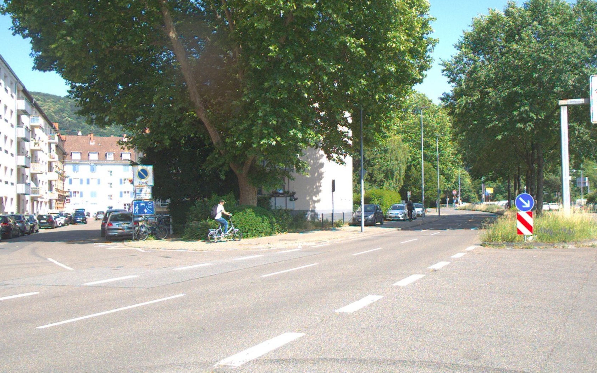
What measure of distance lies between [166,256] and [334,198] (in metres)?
25.5

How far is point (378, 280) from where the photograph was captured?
1118 centimetres

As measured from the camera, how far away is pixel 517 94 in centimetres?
3071

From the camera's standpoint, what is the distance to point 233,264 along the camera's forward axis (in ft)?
51.5

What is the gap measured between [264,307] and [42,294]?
4.82 meters

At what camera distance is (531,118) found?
30.5 metres

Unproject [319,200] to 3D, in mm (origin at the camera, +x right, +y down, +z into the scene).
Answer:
(1599, 1042, 43785)

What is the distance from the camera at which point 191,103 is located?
2824 centimetres

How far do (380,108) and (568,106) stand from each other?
34.2 feet

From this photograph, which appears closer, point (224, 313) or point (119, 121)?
point (224, 313)

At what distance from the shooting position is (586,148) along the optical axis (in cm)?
3745

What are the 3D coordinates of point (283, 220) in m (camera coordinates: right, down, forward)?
(-0.80, 1.71, 30.30)

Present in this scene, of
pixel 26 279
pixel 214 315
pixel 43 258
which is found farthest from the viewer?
pixel 43 258

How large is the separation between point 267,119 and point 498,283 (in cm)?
1572

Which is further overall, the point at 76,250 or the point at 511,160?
the point at 511,160

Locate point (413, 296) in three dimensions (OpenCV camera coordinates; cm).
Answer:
(185, 169, 916)

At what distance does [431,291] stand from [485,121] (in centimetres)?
2511

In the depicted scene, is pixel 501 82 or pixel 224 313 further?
pixel 501 82

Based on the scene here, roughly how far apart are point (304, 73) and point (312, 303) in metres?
16.0

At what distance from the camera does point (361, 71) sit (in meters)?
26.5

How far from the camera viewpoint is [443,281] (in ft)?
35.8

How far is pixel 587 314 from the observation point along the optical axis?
7.63 meters

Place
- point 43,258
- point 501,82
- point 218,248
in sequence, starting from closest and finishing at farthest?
1. point 43,258
2. point 218,248
3. point 501,82
